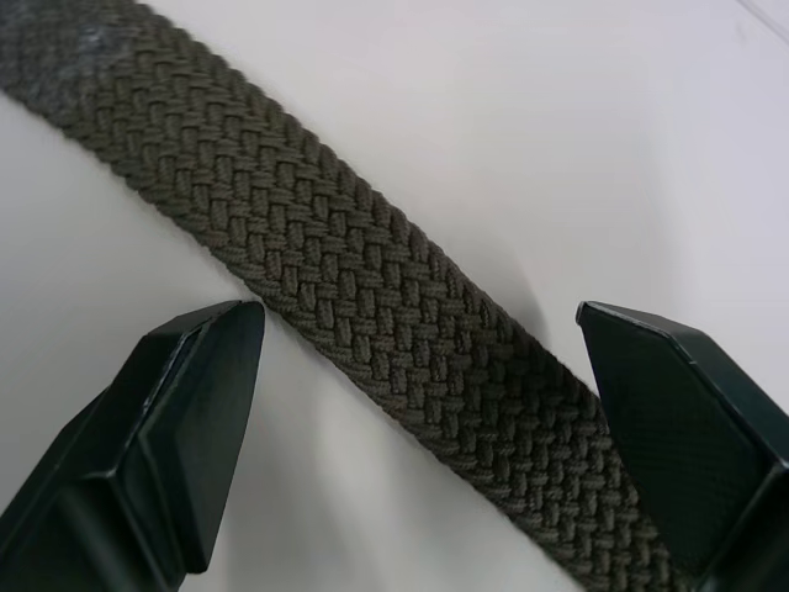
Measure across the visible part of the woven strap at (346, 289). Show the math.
Physical span ≈ 3.1 cm
Endpoints: (305, 338), (406, 219)
Span in pixels = sqrt((406 - 305)^2 + (338 - 219)^2) = 156 px
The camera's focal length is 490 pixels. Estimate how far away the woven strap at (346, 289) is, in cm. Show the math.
Depth = focal length * physical span / span in pixels = 490 * 3.1 / 156 = 9.7 cm
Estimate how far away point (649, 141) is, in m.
0.118
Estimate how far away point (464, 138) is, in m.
0.110
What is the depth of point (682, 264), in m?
0.115
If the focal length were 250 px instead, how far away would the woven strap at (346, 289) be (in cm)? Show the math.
Depth = focal length * physical span / span in pixels = 250 * 3.1 / 156 = 5.0 cm
